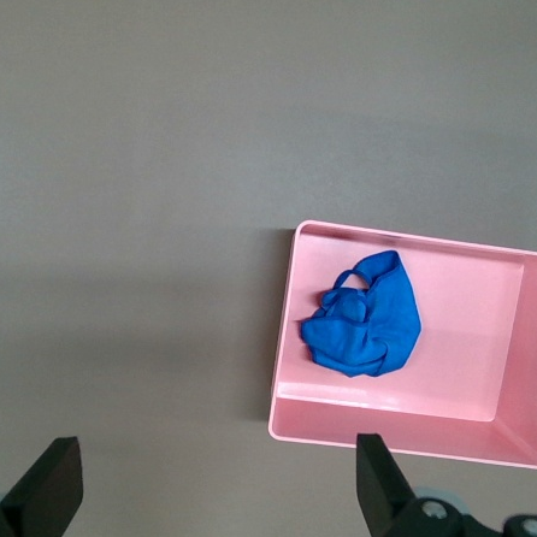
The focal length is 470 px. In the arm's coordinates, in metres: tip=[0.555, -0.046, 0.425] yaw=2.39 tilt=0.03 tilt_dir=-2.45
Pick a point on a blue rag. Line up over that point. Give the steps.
Blue rag: at (363, 331)
Where the gripper would land: (236, 290)
Gap right in the picture ≈ 0.150 m
Gap up in the picture ≈ -0.046 m
Picture right, in the arm's axes = (cos(yaw), sin(yaw)) = (cos(2.39), sin(2.39)) = (-0.731, 0.683)
Picture up, in the arm's axes = (-sin(yaw), cos(yaw)) = (-0.683, -0.731)
Move = gap right × picture right + gap up × picture up = 0.150 × (-0.731, 0.683) + (-0.046) × (-0.683, -0.731) = (-0.078, 0.136) m
Target = tip + move = (0.555, -0.046) + (-0.078, 0.136) = (0.477, 0.090) m
Distance to move = √((-0.078)² + 0.136²) = 0.157 m
Already lined up (within 0.02 m)? 0.157 ≥ 0.02, so no
